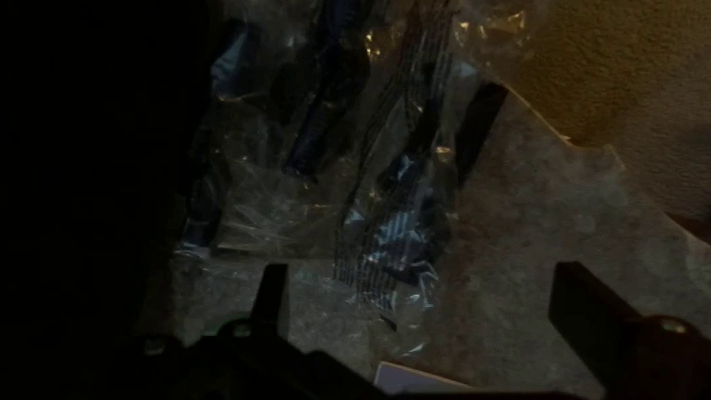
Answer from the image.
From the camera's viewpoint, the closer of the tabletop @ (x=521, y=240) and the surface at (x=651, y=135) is the tabletop @ (x=521, y=240).
